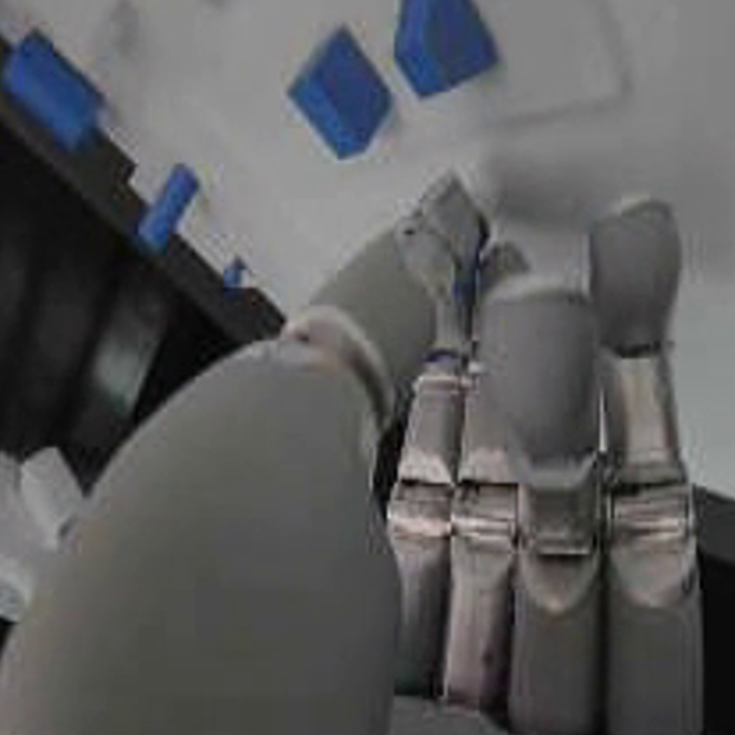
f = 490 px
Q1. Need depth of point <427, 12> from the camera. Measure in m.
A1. It's about 0.077 metres away.

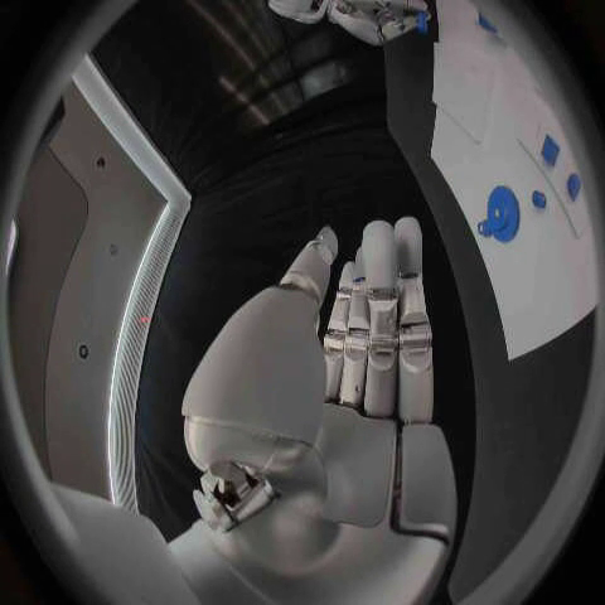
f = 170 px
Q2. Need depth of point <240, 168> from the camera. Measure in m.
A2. It's about 1.183 metres away.

